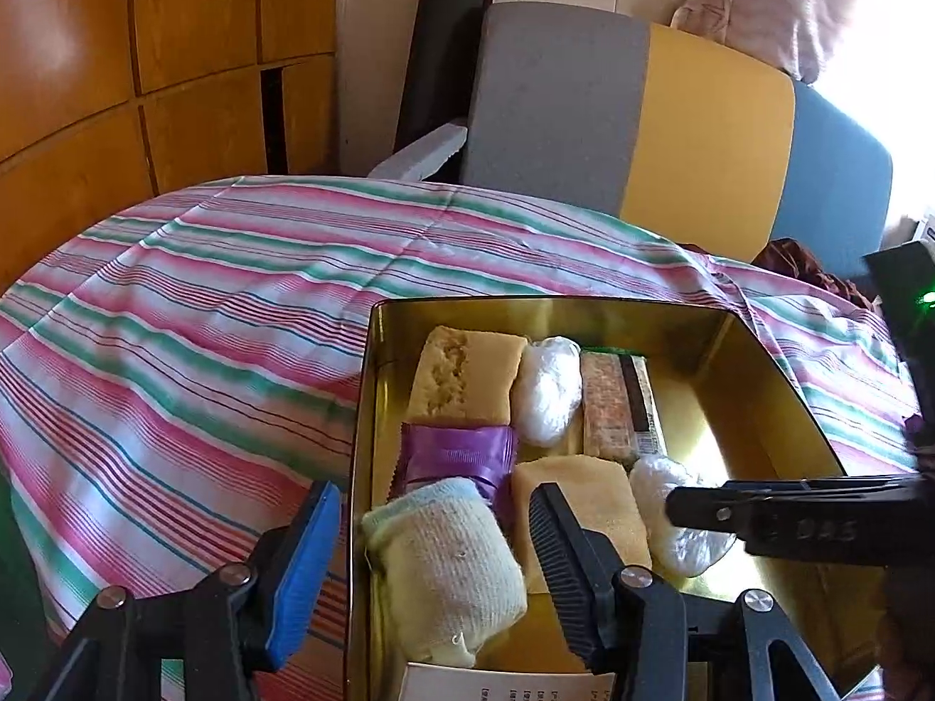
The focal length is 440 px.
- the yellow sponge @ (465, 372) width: 5.5cm.
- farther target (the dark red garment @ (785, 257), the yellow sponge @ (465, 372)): The dark red garment.
